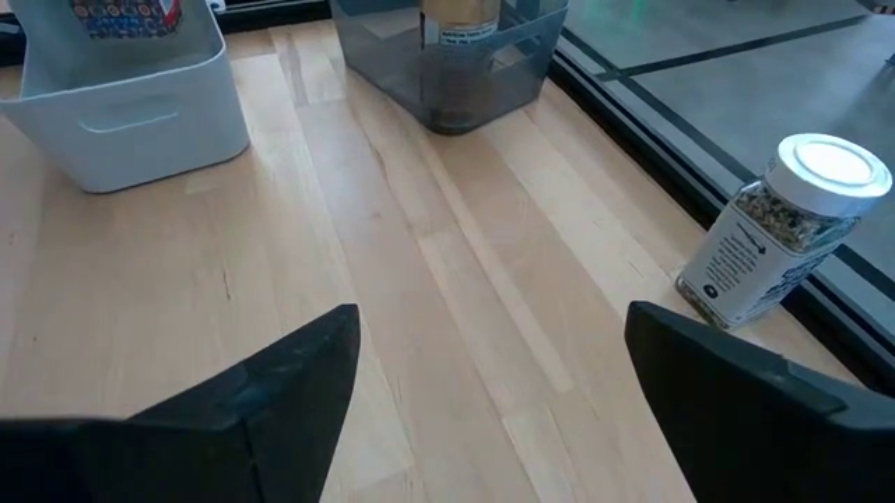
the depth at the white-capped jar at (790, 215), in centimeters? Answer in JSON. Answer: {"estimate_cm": 21.0}
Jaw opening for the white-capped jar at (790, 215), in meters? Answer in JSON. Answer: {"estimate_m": 0.052}
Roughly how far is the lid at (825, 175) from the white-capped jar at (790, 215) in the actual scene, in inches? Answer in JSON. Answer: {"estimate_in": 0.8}
